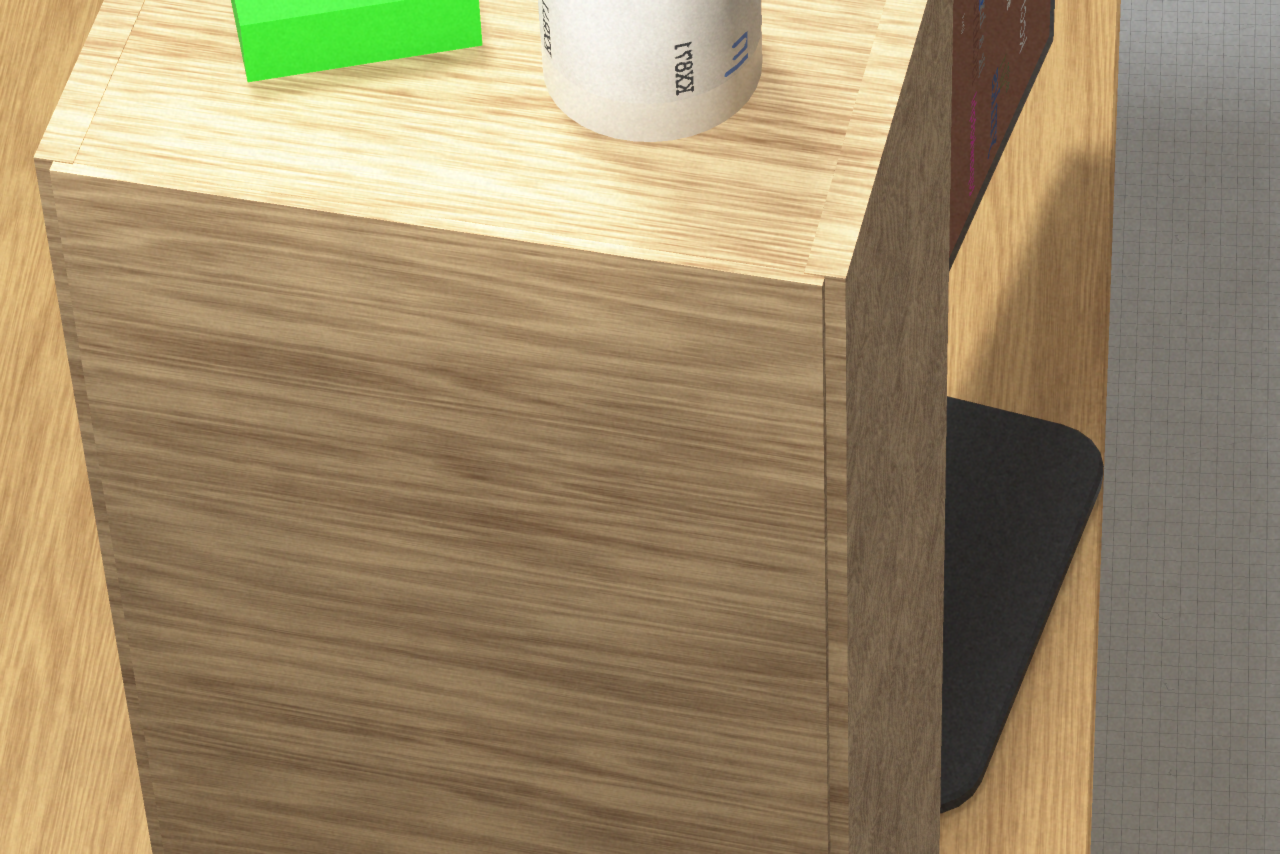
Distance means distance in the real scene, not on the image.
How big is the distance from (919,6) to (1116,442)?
179.7 cm

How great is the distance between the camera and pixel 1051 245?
230.6 cm

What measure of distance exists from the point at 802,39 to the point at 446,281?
0.126 meters

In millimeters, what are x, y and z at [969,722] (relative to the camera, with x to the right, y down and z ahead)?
(136, 122, 2110)

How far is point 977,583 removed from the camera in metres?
2.161

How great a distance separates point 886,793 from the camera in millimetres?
1656

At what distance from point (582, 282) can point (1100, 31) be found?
101.9 cm

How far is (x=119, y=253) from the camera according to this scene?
4.770 ft

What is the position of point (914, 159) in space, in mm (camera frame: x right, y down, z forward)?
(80, -78, 1493)

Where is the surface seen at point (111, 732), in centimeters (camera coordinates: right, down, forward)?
(-22.0, 12.7, 213.5)

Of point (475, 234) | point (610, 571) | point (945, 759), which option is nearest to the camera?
point (475, 234)

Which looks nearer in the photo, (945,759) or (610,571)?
(610,571)

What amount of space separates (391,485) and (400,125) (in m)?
0.118

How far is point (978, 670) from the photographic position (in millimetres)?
2129

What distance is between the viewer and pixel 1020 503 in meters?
2.190

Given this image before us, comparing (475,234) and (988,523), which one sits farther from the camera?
(988,523)

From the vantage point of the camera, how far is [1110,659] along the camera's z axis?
3127 mm

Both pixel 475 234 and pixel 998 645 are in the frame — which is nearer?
pixel 475 234

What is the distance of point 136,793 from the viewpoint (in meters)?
2.113

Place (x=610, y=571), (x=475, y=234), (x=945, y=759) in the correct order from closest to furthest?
(x=475, y=234) < (x=610, y=571) < (x=945, y=759)

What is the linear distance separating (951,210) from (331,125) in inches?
29.75

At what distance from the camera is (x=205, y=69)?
4.790ft

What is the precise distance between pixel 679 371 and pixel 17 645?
2.595 ft
